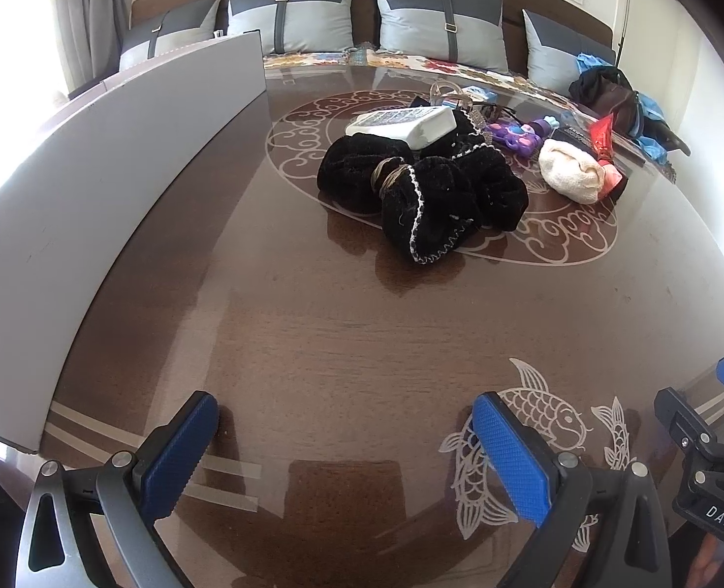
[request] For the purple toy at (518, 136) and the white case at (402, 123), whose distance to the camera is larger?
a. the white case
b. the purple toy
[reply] b
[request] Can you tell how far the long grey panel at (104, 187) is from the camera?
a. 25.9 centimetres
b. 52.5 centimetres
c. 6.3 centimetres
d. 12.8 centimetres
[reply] d
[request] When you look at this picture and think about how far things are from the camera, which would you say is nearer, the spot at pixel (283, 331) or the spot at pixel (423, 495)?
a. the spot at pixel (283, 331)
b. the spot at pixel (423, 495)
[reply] b
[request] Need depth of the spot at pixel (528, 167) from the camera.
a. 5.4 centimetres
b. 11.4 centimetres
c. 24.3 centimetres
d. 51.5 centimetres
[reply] c
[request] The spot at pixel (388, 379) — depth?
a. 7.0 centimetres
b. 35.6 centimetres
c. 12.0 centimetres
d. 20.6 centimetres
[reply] c
